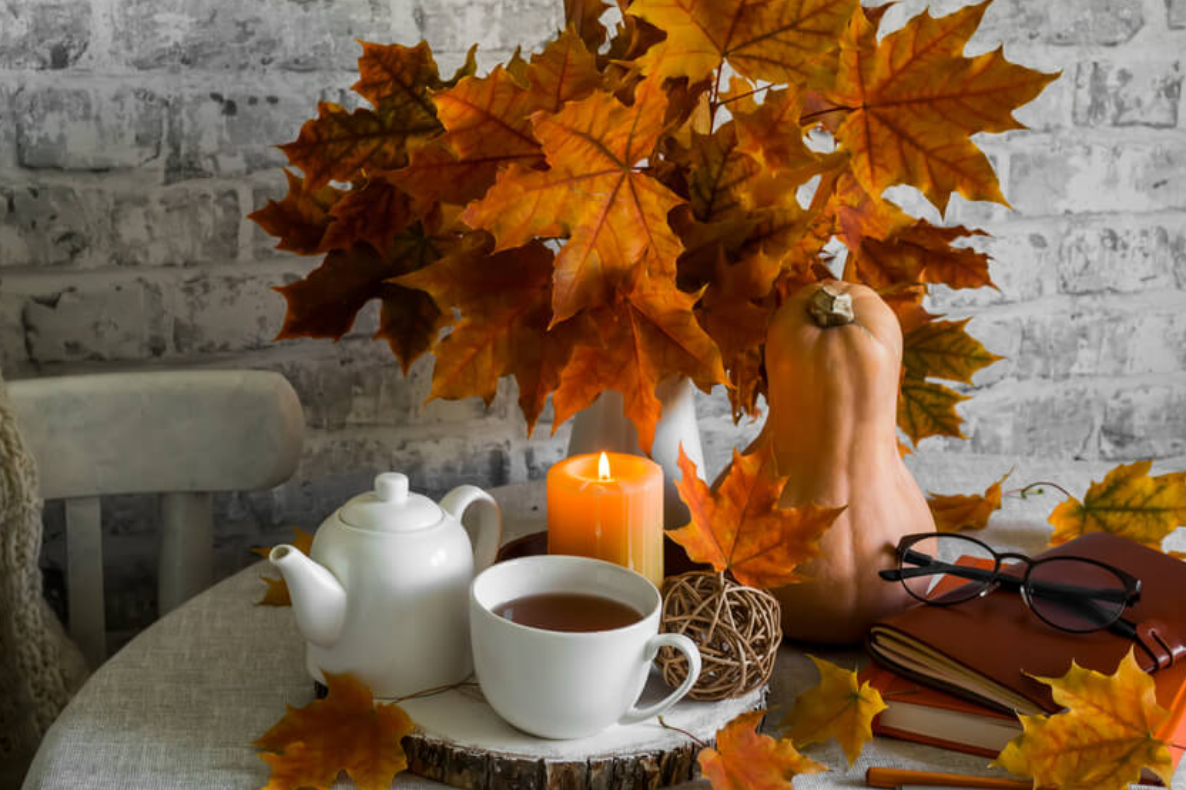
Tip to tip, the eyeglasses measures about 13.5 centimetres.
The estimated length of the butternut squash is 20.3 centimetres.
The wooden tree slice sits 99.7 centimetres from the camera.
